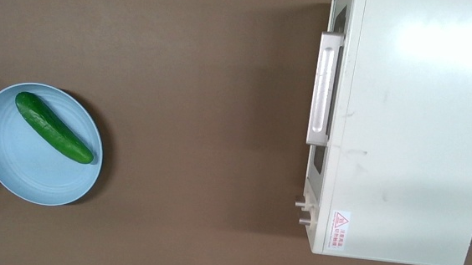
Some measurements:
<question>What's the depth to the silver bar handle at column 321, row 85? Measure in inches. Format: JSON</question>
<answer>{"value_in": 15.3}</answer>
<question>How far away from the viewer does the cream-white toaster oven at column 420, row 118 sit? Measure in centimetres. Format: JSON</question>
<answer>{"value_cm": 37.6}</answer>
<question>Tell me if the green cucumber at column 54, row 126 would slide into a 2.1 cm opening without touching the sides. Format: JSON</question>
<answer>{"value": false}</answer>
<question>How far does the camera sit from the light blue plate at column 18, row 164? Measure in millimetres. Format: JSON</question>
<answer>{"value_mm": 612}</answer>
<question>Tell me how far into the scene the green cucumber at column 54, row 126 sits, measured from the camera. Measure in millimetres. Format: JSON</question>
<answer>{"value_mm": 563}</answer>
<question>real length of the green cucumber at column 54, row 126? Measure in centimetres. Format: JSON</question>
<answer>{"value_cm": 16.0}</answer>
